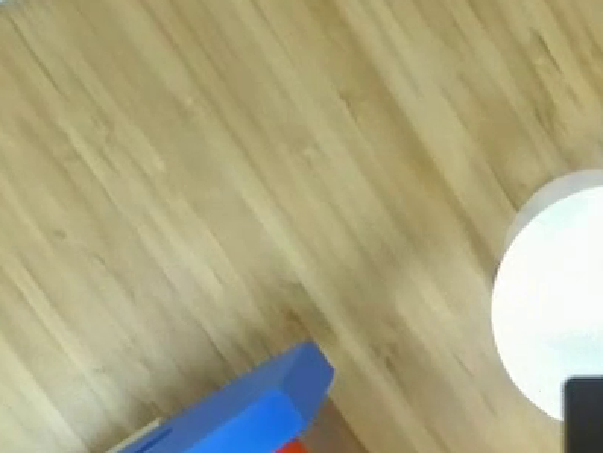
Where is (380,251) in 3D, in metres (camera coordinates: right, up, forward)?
(0.028, -0.009, 0.402)

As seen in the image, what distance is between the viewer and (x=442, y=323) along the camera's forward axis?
0.402m

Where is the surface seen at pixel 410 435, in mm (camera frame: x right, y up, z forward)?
(40, -77, 411)

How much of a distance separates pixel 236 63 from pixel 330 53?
0.032 m

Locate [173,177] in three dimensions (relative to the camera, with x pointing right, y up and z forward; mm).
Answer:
(-42, 17, 412)

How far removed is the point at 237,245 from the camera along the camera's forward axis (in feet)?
1.349

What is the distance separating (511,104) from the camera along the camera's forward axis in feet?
1.266

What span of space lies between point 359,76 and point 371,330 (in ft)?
0.296

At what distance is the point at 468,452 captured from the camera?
40.8cm

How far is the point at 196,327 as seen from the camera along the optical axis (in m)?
0.419

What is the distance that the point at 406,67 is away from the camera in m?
0.390

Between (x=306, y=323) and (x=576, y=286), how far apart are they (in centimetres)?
12.8

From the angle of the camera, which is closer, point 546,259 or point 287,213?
point 546,259

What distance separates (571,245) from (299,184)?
124mm

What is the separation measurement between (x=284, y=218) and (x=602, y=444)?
0.276 m

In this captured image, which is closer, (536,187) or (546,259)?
(546,259)

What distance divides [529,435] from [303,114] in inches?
5.56

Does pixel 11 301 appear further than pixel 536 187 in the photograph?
Yes

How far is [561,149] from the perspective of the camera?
38.5cm

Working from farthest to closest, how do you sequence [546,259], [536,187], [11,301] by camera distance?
[11,301]
[536,187]
[546,259]

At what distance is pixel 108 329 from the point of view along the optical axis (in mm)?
425

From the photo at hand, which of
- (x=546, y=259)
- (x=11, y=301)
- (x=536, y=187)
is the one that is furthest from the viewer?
(x=11, y=301)

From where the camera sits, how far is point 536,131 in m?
0.386
